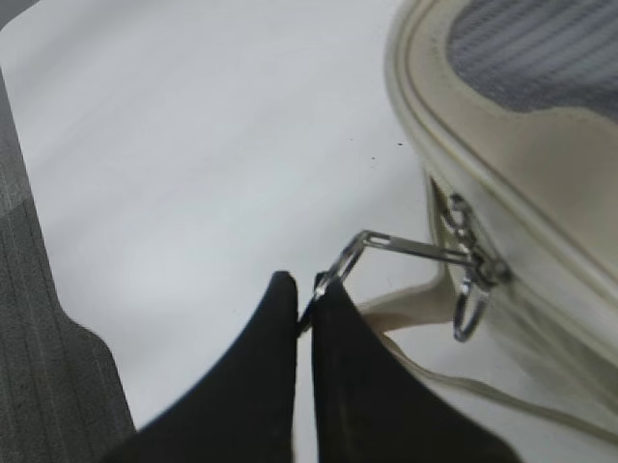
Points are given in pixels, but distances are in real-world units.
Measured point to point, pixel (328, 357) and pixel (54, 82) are 399 mm apart.
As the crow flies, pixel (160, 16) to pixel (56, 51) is 107 mm.
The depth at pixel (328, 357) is 81 mm.
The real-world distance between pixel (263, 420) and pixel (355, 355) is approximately 23 mm.
